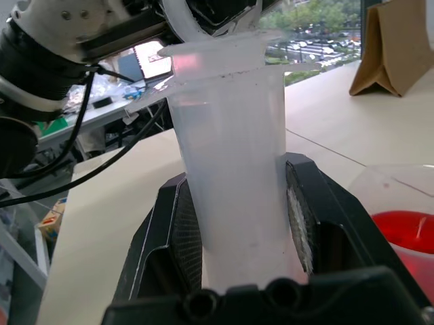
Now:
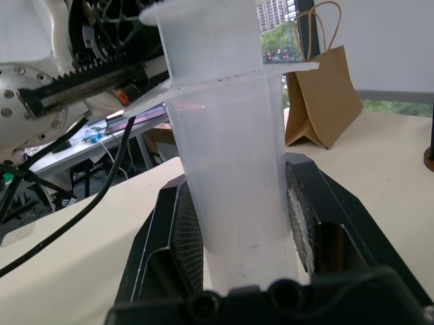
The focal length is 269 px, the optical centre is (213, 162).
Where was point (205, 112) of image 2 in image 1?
moved
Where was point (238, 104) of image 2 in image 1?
moved
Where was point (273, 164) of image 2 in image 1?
moved
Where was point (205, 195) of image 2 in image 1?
moved
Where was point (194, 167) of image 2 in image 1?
moved
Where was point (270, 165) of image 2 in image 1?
moved
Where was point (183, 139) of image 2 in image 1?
moved
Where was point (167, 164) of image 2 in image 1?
hidden
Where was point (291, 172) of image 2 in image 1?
on the gripper
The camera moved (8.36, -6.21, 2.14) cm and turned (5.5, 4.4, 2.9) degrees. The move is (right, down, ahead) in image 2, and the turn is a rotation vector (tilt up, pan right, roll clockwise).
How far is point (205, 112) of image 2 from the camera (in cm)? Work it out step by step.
In image 1: it moved, so can't triangulate
Estimated depth ~ 7.5 cm
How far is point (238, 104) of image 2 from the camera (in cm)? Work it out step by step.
In image 1: it moved, so can't triangulate
Estimated depth ~ 7.4 cm
